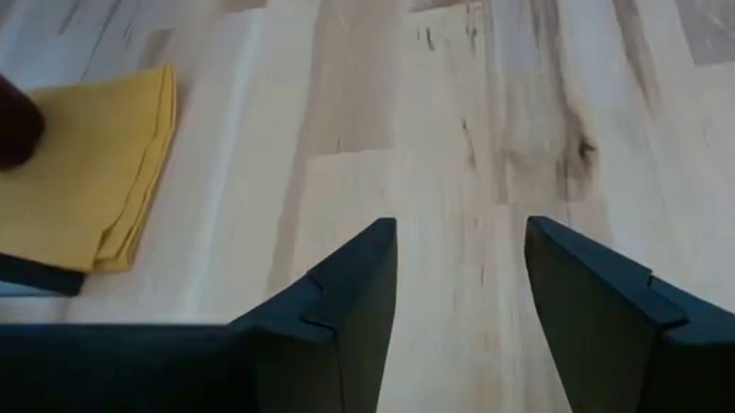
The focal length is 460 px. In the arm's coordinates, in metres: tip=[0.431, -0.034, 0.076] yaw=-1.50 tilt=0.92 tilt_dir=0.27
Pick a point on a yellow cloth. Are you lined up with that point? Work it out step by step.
Yellow cloth: pixel (55, 213)
Where the gripper would land if lowered straight down: (487, 313)
Error right in the image ≈ -0.220 m
Error up in the image ≈ 0.060 m
Image right, in the arm's axes = (cos(yaw), sin(yaw)) = (cos(-1.50), sin(-1.50)) = (0.071, -0.997)
Image up, in the arm's axes = (-sin(yaw), cos(yaw)) = (0.997, 0.071)
Move = error right * image right + error up * image up = -0.220 * (0.071, -0.997) + 0.060 * (0.997, 0.071) = (0.044, 0.224) m
Goal = tip + move = (0.431, -0.034) + (0.044, 0.224) = (0.475, 0.190) m
Distance to move = sqrt(0.044^2 + 0.224^2) = 0.228 m
Lined up (within 0.02 m)? 0.228 >= 0.02, so no
